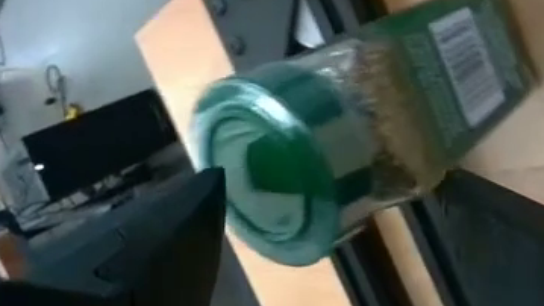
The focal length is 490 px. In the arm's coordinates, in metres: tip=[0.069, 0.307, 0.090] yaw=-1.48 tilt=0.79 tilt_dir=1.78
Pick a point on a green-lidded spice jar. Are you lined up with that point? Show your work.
Green-lidded spice jar: at (337, 131)
Where the gripper would land, going straight down: (321, 192)
Gap right in the image ≈ 0.005 m
Gap up in the image ≈ 0.018 m
Image right, in the arm's axes = (cos(yaw), sin(yaw)) = (cos(-1.48), sin(-1.48)) = (0.091, -0.996)
Image up, in the arm's axes = (-sin(yaw), cos(yaw)) = (0.996, 0.091)
Move = gap right * image right + gap up * image up = 0.005 * (0.091, -0.996) + 0.018 * (0.996, 0.091) = (0.018, -0.003) m
New position = tip + move = (0.069, 0.307) + (0.018, -0.003) = (0.087, 0.304) m
Length of the move = sqrt(0.018^2 + (-0.003)^2) = 0.018 m
Lined up (within 0.02 m)? 0.018 < 0.02, so yes
